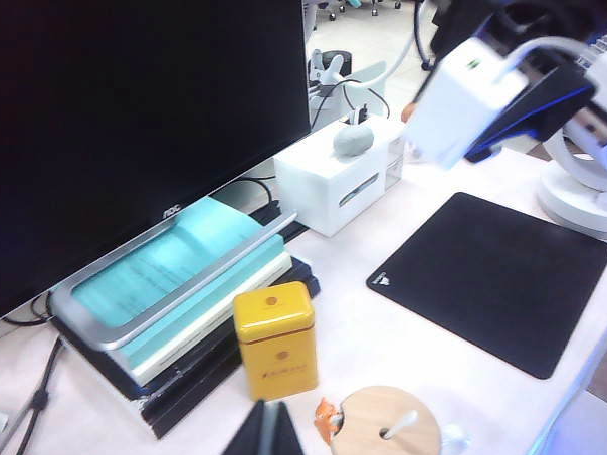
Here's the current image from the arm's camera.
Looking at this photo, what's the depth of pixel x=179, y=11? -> Approximately 0.465 m
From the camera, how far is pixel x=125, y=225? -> Approximately 0.513 m
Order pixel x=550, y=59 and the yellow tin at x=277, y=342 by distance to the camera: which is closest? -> Pixel x=550, y=59
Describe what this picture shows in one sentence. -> A white desk holds a monitor, a stack of books or boxes with a grey frame on top, a yellow tin, a round wooden piece, a white box and a black mat, with part of a robot arm at the upper right.
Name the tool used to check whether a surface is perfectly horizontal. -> A spirit level.
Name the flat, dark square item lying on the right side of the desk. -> It is a black mat that looks like a mouse pad.
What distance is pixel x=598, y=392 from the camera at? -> Approximately 1.321 m
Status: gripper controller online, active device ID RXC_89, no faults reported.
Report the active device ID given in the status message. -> The active device ID is RXC_89.
